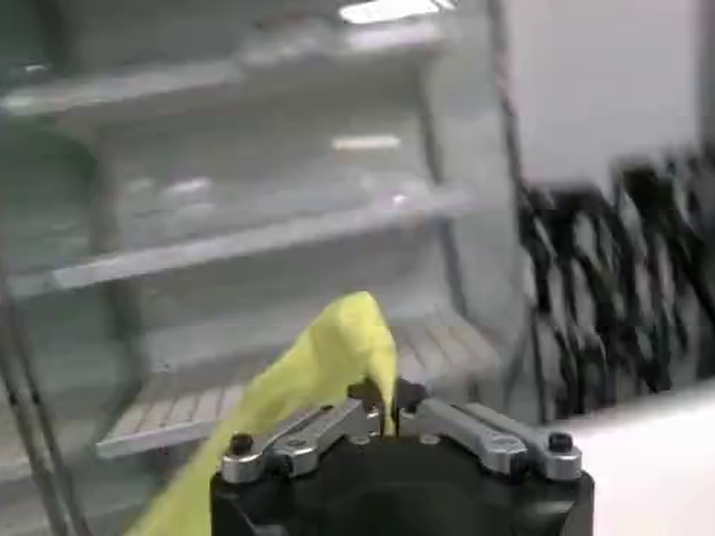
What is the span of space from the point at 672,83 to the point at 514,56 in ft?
1.967

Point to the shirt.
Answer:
[319, 372]

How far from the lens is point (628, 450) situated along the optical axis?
584 mm

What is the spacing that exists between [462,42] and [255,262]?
0.764 m

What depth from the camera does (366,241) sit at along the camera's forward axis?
1392 mm

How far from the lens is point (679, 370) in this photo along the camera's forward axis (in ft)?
4.492

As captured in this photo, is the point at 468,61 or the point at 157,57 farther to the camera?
the point at 157,57

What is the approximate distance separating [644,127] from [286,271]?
1.352 meters

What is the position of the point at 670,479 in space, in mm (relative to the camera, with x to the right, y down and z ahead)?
(347, 235, 525)

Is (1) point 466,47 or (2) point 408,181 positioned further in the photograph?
(2) point 408,181

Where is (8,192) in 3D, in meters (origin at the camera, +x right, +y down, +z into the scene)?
(-0.859, -0.184, 1.172)

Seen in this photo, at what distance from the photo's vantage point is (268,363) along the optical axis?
125.4 centimetres

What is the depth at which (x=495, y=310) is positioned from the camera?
1100mm

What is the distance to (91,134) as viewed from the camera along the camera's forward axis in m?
1.253

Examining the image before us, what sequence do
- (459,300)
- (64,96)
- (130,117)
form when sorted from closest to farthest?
(64,96), (130,117), (459,300)

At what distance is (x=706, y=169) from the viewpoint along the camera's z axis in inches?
53.90

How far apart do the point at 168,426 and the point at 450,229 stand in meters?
0.859

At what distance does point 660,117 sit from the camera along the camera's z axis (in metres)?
1.693
